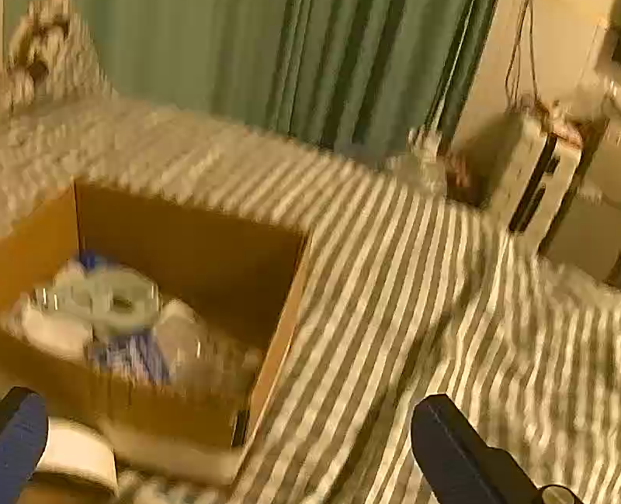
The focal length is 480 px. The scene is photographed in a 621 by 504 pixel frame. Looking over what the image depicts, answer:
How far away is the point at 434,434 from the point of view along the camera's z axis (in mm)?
99

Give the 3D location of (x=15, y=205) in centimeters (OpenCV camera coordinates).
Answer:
(-33.3, -5.5, 46.9)

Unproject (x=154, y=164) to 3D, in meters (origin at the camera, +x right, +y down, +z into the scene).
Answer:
(-0.199, -0.114, 0.587)

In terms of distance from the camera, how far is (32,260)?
0.346 metres

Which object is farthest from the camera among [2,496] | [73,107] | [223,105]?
[223,105]

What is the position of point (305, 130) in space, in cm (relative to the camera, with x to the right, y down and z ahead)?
(-1.6, -62.9, 243.9)

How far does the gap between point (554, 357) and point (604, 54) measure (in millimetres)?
1928

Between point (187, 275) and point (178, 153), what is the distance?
26.1cm

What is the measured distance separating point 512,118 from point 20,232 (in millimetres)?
2002

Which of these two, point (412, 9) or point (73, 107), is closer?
point (73, 107)

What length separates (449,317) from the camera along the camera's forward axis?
0.458 meters

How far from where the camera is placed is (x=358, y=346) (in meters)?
0.432

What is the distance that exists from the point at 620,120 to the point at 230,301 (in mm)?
1770

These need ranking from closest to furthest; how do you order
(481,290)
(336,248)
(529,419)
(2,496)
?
(2,496)
(529,419)
(481,290)
(336,248)

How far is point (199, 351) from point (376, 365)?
6.56 inches

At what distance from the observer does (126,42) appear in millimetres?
1171

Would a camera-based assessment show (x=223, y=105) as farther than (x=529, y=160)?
Yes

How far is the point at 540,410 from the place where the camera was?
0.393m

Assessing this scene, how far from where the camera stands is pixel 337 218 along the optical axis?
570 millimetres

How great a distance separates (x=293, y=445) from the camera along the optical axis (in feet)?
1.094

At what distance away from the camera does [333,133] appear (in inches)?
94.14

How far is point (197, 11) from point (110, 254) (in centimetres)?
130.2
